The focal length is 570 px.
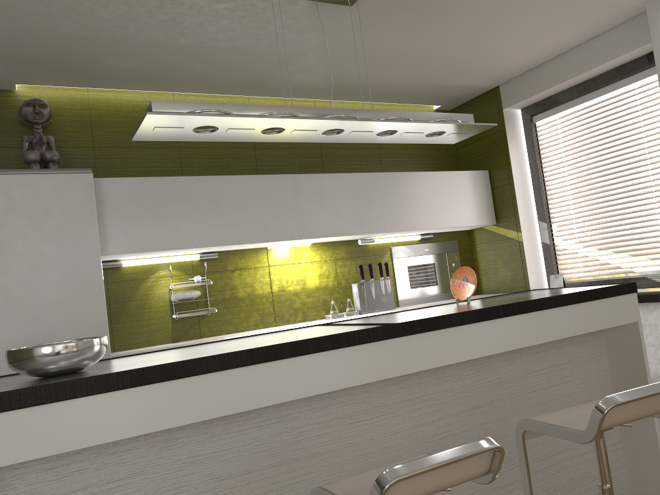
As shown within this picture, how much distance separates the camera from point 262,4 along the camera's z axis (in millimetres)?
2704

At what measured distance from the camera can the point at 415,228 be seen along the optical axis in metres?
4.12

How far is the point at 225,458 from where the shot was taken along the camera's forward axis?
202cm

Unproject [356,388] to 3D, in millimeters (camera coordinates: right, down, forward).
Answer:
(107, 566, 2296)

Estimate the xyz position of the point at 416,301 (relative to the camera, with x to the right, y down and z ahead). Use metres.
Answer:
(0.67, 0.42, 4.44)

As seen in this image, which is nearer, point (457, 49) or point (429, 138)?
point (429, 138)

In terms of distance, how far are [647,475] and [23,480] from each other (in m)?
2.81

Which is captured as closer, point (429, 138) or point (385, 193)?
point (429, 138)

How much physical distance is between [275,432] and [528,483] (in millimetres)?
941

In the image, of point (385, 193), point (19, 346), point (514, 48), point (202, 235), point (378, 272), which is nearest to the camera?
point (19, 346)

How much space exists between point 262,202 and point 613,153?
1062 centimetres

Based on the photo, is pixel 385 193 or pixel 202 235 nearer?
pixel 202 235

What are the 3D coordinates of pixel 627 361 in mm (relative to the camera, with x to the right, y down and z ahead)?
(1522, 585, 2924)

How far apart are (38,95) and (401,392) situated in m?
2.70

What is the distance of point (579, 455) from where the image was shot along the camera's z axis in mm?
2836

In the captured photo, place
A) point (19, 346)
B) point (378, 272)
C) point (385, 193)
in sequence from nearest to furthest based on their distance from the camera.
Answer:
point (19, 346)
point (385, 193)
point (378, 272)

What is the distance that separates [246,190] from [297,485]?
1.93m

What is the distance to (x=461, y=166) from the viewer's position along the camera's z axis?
482cm

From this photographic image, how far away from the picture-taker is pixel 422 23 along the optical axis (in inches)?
123

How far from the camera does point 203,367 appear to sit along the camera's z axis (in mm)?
1811

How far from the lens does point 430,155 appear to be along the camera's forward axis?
4.71 m

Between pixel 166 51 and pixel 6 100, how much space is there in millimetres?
1025

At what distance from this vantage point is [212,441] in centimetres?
200
